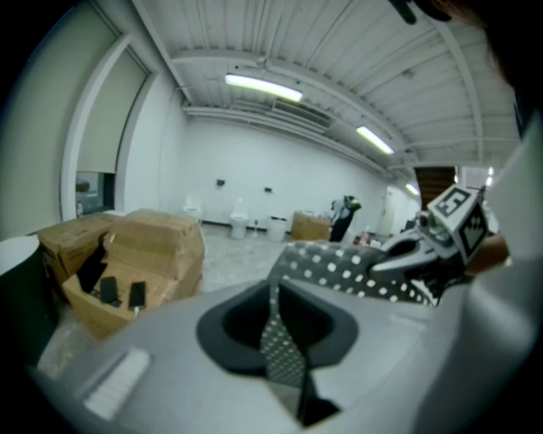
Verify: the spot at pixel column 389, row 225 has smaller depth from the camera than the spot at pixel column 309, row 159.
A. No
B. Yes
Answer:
A
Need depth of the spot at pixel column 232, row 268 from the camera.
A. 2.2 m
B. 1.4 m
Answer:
B
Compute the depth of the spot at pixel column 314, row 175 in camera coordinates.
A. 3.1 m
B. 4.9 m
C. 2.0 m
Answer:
A
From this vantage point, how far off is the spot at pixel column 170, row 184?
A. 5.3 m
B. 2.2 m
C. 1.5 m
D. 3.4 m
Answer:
B
